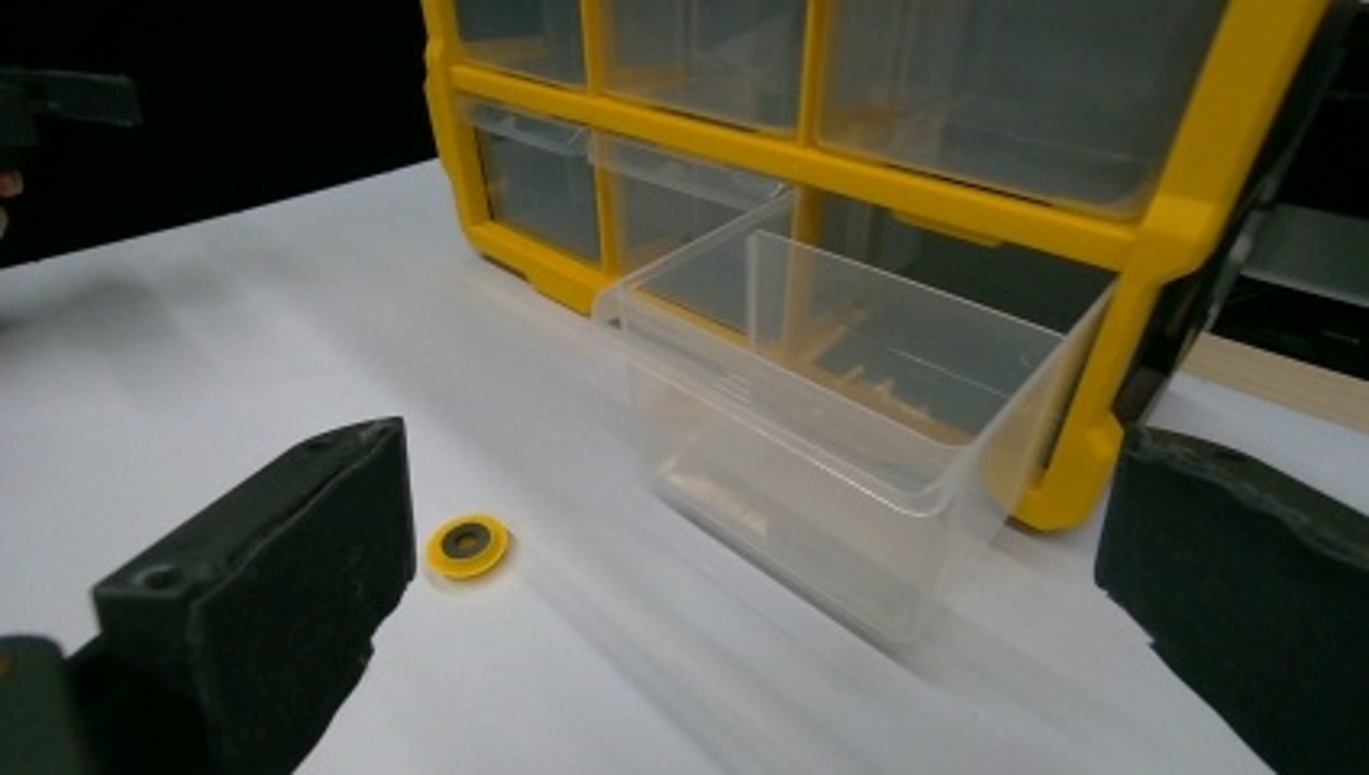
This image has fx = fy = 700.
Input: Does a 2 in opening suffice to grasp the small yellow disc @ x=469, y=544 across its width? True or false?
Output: True
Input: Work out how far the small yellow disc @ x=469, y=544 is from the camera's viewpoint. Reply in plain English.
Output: The camera is separated from the small yellow disc @ x=469, y=544 by 265 mm.
